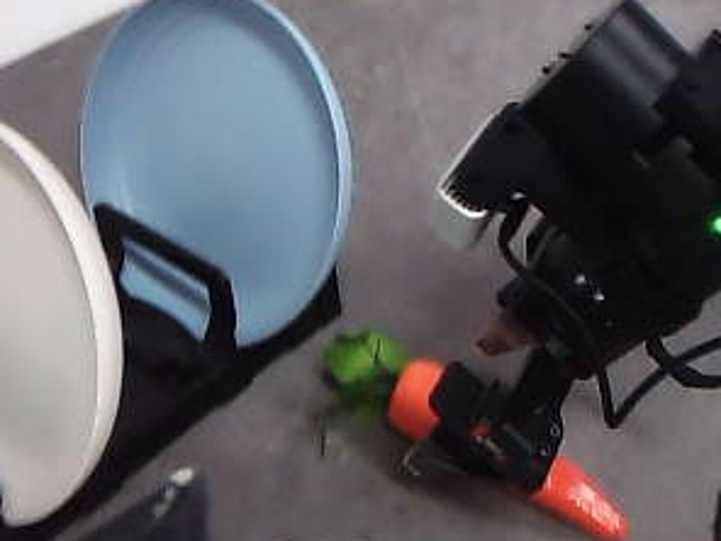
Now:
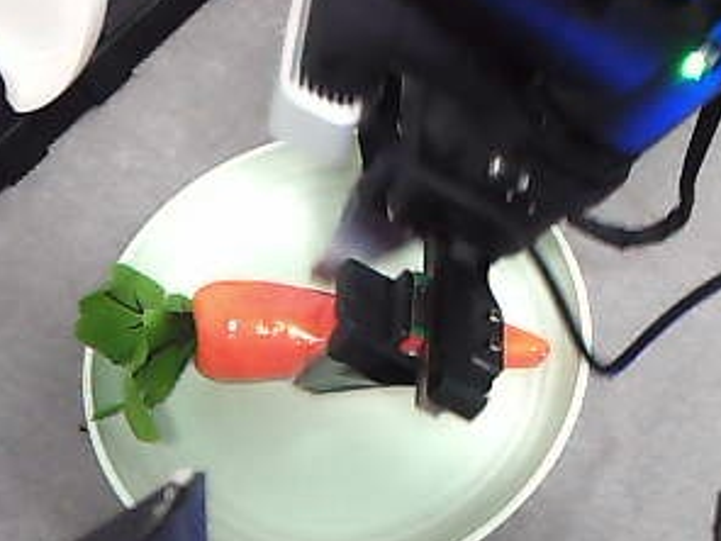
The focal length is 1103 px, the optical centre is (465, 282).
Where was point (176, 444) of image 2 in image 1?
out of view
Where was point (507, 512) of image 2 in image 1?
out of view
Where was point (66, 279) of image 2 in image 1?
out of view
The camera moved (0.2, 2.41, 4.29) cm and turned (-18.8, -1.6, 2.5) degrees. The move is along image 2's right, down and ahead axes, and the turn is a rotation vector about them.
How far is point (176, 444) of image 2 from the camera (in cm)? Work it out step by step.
Same point in image 1: out of view, so can't triangulate
Depth ≈ 44.5 cm
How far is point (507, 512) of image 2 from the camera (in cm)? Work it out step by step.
Same point in image 1: out of view, so can't triangulate
Depth ≈ 40.5 cm
